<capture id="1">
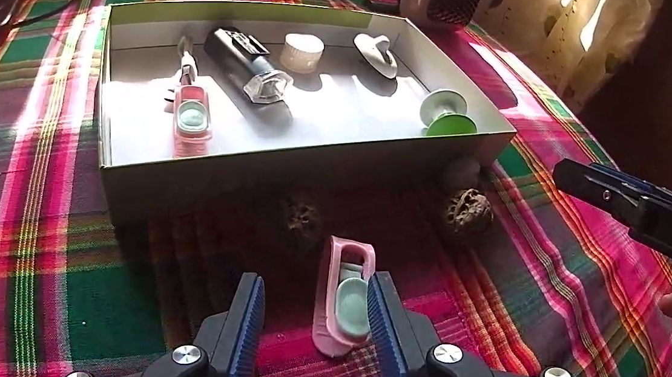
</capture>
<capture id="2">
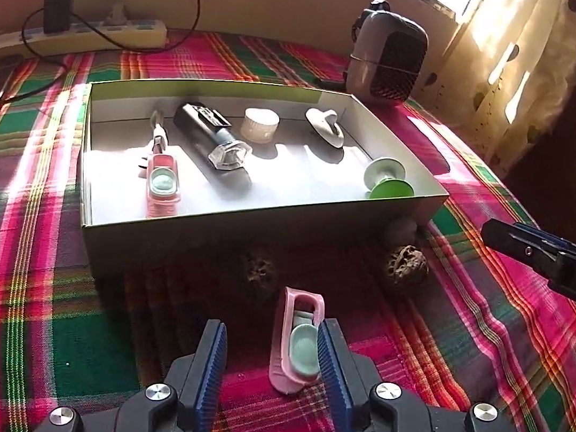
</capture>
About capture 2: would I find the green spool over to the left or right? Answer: right
